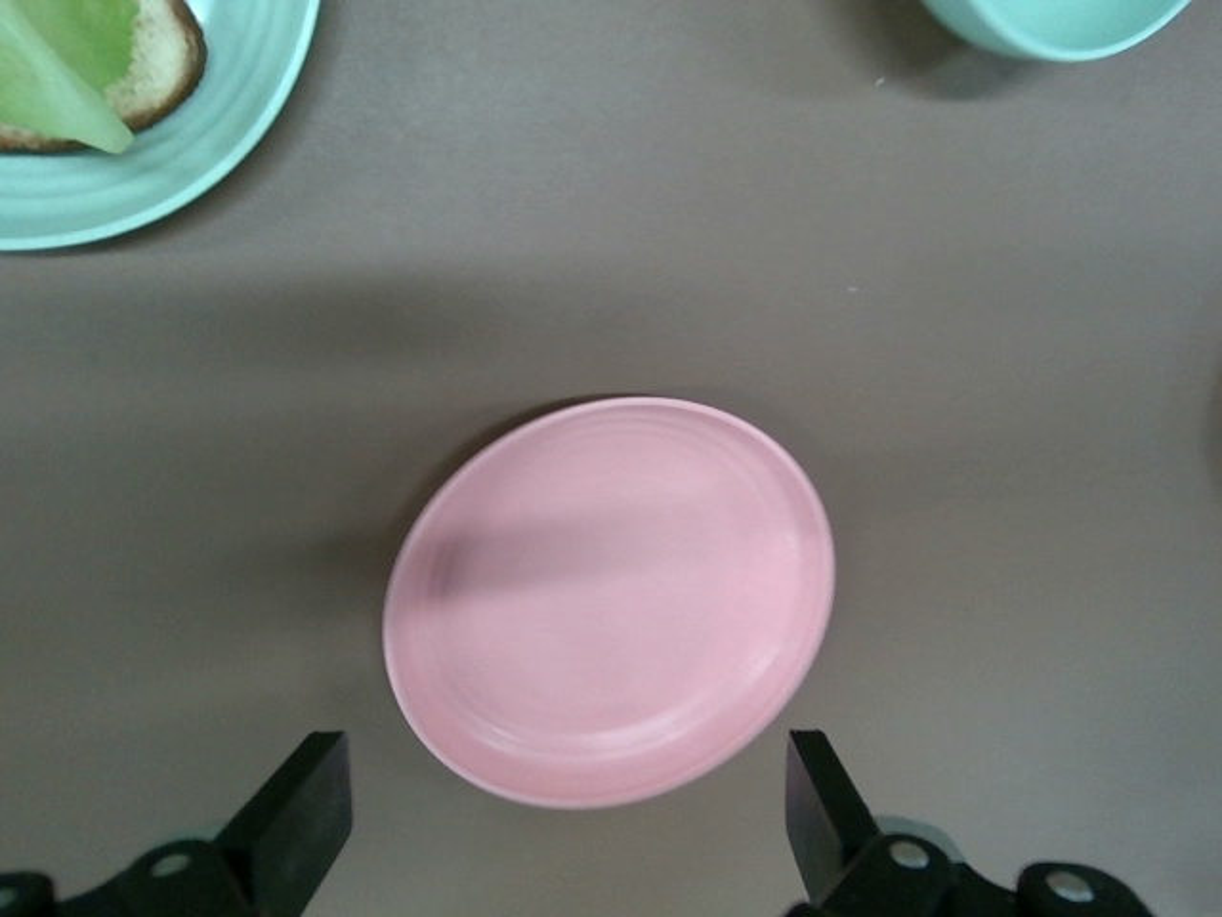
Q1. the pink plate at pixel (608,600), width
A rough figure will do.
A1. 20 centimeters

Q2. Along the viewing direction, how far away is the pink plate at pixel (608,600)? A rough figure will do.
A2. 34 centimeters

